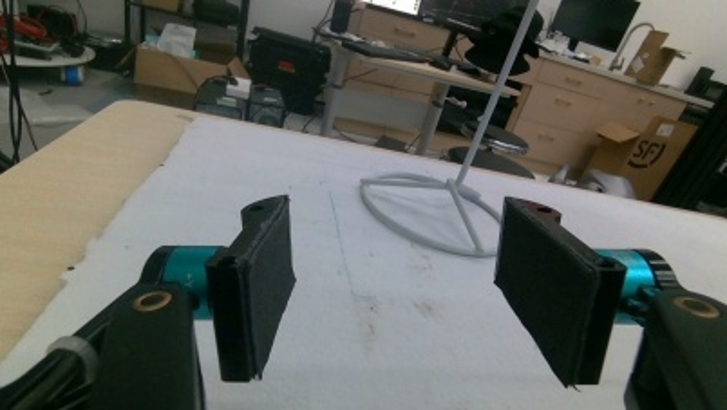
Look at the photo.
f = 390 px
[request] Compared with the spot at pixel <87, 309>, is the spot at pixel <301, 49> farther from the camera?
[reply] Yes
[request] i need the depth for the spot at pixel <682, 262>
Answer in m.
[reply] 0.4
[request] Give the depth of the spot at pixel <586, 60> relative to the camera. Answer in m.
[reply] 3.1
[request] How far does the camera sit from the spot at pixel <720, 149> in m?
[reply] 1.2
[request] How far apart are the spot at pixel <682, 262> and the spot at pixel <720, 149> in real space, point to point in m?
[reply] 1.2
